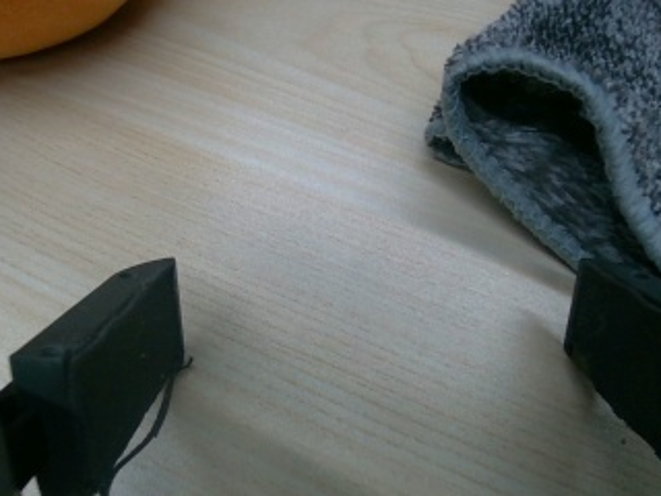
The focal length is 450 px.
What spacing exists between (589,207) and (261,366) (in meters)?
0.08

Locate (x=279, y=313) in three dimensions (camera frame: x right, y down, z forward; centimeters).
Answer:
(-1.2, 1.5, 10.6)

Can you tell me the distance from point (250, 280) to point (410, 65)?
88mm

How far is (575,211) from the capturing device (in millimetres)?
102

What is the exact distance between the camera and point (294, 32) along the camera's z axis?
0.500ft

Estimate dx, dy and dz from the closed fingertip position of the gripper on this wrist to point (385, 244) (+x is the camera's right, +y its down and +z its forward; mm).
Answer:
(4, -9, 1)

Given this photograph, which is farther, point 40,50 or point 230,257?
point 40,50

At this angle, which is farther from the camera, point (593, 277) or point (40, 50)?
point (40, 50)

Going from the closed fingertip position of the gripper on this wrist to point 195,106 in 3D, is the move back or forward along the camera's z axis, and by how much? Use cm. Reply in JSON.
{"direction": "forward", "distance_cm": 2.5}

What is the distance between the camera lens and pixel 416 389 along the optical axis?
0.318ft

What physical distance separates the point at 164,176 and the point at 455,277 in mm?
83

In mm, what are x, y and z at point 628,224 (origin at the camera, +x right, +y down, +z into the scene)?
(62, -5, 92)

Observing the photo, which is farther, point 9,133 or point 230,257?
point 9,133

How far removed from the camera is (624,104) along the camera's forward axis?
0.09 m

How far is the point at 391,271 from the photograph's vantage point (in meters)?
0.11

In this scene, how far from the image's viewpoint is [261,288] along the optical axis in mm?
109

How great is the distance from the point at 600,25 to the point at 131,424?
5.11 inches

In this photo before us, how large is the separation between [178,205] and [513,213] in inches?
3.37

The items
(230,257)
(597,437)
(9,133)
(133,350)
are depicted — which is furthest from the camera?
(9,133)

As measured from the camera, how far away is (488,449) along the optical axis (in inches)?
3.59

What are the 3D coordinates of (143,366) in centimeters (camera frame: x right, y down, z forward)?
(-3.0, 1.9, 7.3)

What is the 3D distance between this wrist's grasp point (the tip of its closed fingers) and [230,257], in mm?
35

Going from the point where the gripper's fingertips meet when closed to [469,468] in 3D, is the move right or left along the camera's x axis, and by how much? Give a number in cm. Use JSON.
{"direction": "right", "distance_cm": 1.8}

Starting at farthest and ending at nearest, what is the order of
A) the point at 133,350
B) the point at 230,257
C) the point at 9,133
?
the point at 9,133, the point at 230,257, the point at 133,350

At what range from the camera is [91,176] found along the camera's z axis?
0.410ft

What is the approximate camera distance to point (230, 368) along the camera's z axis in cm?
10.0

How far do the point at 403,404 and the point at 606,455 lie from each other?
42 millimetres
